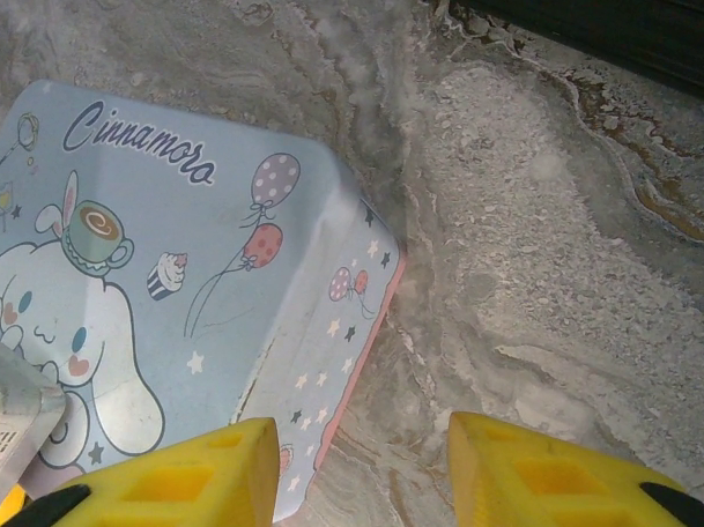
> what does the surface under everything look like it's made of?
marble or similar patterned stone
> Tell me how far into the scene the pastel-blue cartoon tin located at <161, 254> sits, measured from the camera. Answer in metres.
0.135 meters
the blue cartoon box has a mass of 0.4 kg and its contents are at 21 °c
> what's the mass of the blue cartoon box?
the blue cartoon box has a mass of 0.4 kg.
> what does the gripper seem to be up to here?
it seems to be reaching toward the things on the counter, maybe to pick up or move the blue box.
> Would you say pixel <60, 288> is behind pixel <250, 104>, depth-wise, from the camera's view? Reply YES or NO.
NO
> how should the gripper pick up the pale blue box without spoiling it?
gently, by its edges
